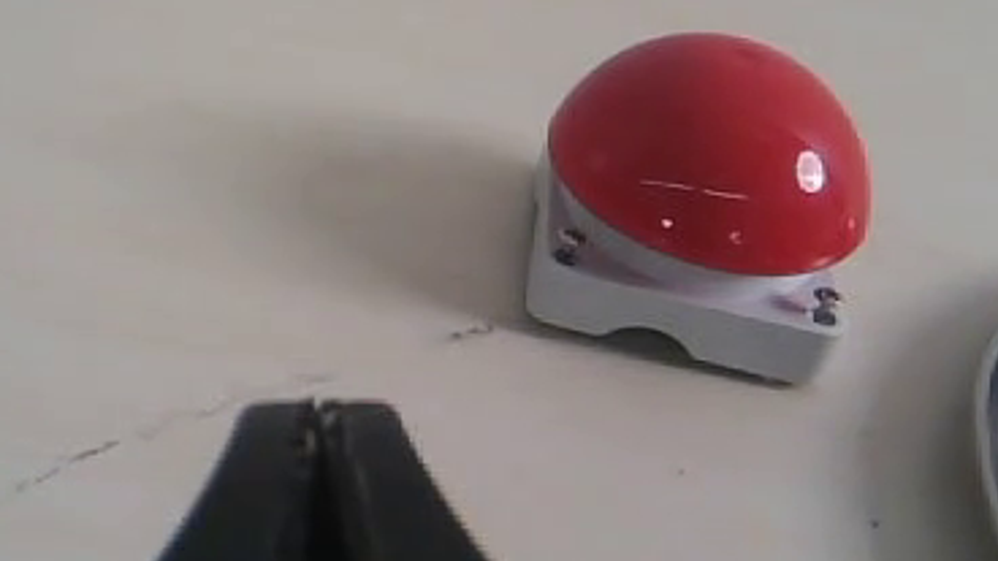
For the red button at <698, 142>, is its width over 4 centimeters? Yes
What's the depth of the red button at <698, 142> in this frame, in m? 0.352
